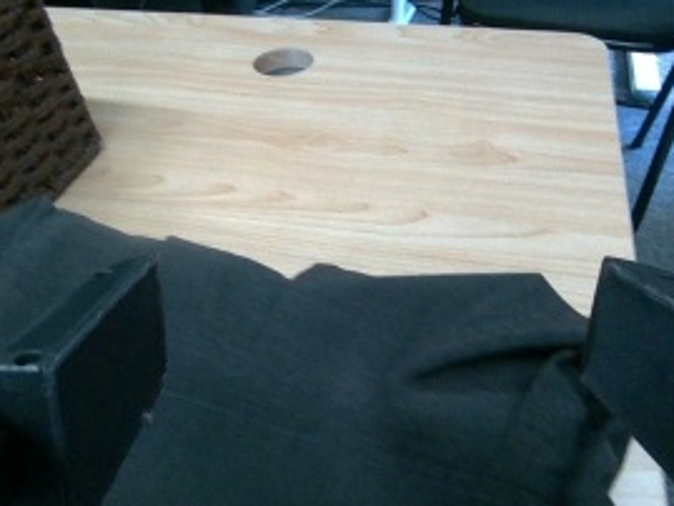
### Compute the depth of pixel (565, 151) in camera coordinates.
~34.1 cm.

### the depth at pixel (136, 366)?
~8.1 cm.

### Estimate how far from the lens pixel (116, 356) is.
~7.5 cm.

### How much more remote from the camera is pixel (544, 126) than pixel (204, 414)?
~17.8 cm.

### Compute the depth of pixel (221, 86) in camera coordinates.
~42.6 cm.

